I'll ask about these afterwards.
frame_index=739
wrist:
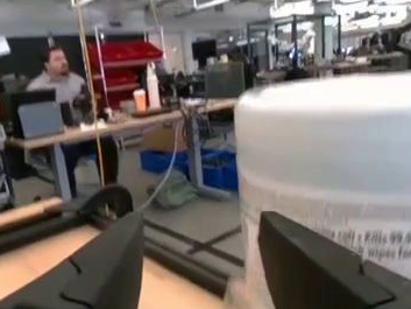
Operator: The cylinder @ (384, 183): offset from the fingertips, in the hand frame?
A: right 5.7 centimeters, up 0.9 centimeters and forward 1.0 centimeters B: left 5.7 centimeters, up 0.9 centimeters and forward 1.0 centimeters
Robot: A
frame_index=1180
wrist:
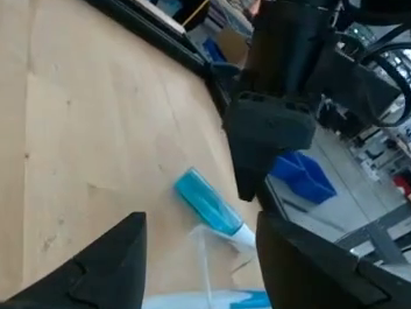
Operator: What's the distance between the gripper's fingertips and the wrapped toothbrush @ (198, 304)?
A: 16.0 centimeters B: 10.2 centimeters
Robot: B
